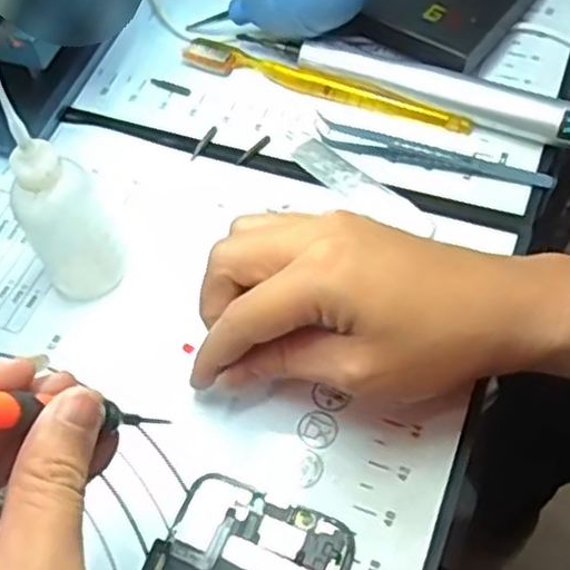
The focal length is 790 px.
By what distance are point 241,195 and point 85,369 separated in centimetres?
12.0

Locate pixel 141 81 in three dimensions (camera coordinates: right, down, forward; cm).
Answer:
(-8.6, -12.1, 46.6)

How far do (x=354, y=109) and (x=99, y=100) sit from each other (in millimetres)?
151

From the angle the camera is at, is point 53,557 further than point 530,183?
No

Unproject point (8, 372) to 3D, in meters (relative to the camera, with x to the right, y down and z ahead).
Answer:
(-0.084, 0.026, 0.240)

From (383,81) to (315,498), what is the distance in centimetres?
22.7

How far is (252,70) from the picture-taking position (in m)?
0.46

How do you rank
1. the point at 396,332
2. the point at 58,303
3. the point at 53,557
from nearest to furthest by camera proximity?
the point at 53,557 → the point at 396,332 → the point at 58,303

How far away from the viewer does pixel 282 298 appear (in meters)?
0.30

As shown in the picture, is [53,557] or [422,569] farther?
[422,569]

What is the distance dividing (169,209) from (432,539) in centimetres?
20.8

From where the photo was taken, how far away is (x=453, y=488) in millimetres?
330

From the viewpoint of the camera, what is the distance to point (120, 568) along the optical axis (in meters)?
0.32

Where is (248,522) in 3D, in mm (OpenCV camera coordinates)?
(-15, 95, 321)

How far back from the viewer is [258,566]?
0.31 m

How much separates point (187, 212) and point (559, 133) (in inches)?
7.64

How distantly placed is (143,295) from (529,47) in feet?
0.86

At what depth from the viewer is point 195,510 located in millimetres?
328

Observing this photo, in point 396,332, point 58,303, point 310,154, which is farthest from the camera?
point 310,154

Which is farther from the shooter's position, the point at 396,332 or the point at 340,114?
the point at 340,114

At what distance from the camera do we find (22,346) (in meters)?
0.38

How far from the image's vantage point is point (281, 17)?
418 mm

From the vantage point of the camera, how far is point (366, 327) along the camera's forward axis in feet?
0.96
